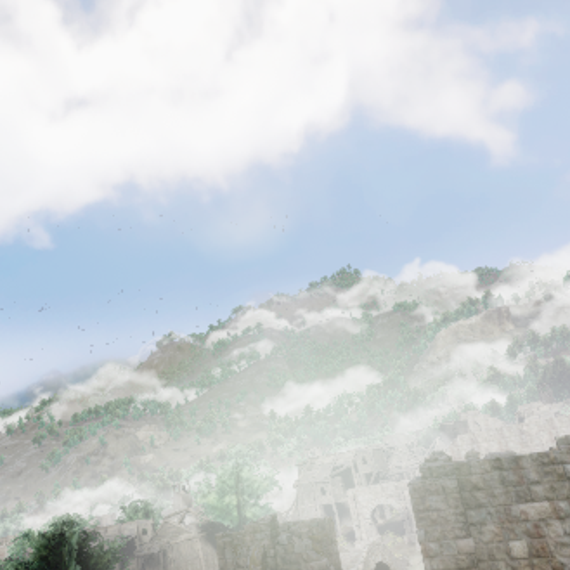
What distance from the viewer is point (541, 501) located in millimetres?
14599

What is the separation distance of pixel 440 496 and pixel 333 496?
61.7m

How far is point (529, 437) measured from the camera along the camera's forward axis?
58.9m

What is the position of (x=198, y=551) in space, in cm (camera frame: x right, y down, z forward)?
(-1181, 3580, 7456)

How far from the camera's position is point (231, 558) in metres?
36.4

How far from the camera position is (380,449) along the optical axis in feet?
260

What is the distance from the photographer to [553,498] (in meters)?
14.5

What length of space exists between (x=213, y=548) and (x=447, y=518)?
7070cm

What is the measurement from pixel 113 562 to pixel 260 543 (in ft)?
45.1

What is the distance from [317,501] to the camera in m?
73.2

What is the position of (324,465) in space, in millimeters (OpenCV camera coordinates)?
(5187, 24851, 76861)

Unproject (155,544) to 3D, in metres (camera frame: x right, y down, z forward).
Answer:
(-18.27, 36.24, 77.18)

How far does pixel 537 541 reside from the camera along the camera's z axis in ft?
47.2

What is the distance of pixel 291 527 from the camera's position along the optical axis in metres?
36.4

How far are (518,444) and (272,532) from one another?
4156 centimetres

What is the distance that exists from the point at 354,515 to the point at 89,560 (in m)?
37.4

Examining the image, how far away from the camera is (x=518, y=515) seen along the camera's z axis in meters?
14.7
